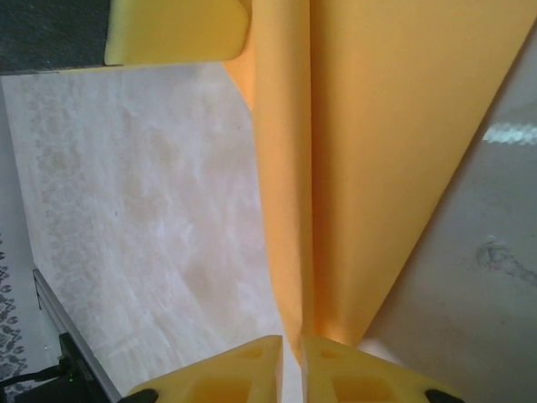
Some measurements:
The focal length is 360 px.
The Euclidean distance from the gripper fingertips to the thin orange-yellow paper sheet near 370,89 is 6.7 cm.
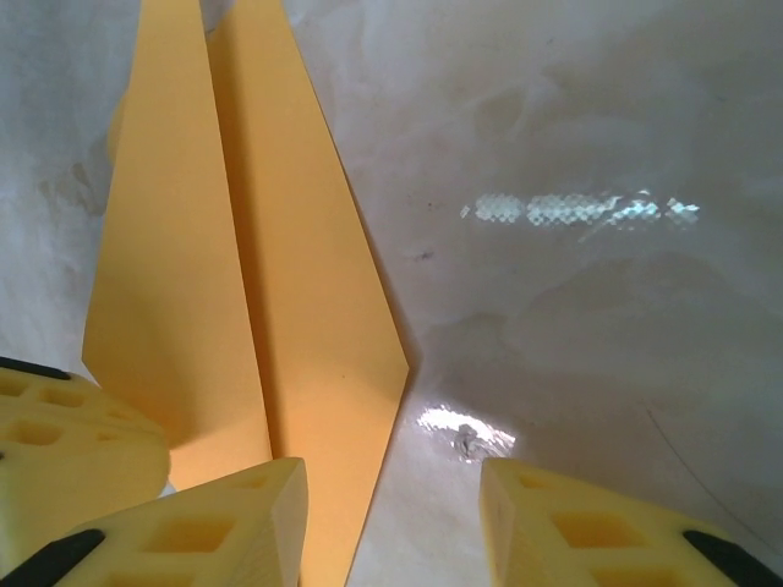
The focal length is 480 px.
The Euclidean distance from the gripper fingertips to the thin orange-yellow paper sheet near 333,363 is 3.7 cm.
